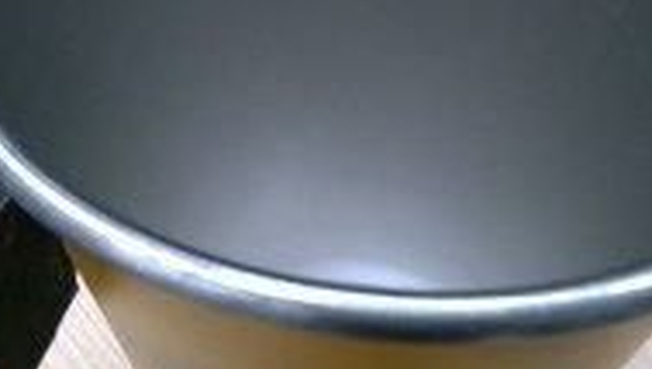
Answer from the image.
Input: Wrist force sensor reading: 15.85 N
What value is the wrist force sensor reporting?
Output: The wrist force sensor is reporting 15.85 N.
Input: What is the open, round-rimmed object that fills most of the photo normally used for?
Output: Holding drinks or other contents
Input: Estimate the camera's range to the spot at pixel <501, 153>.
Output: 4.2 inches or so.
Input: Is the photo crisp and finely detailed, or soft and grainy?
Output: The photo is soft and somewhat grainy, with little fine detail.
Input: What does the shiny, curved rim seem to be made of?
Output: The rim seems to be made of silvery metal.
